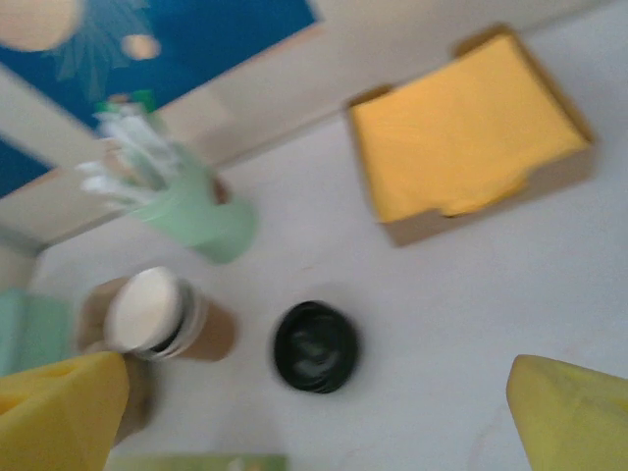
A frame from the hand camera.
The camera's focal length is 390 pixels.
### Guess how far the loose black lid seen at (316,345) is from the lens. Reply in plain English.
Looks like 39.6 cm.

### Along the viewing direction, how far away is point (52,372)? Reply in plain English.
8.0 cm, roughly.

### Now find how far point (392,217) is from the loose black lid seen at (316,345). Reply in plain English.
approx 15.4 cm

